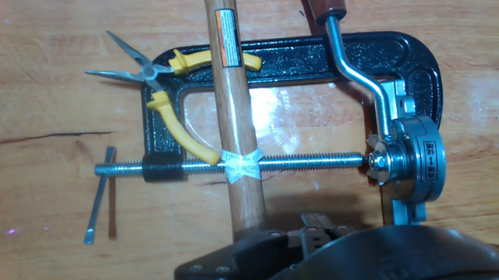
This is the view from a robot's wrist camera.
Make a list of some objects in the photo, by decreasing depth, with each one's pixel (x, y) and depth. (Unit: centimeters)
1. black C-clamp: [414, 85]; 34.9 cm
2. yellow needle-nose pliers: [182, 64]; 33.3 cm
3. wooden hammer handle: [232, 97]; 32.0 cm

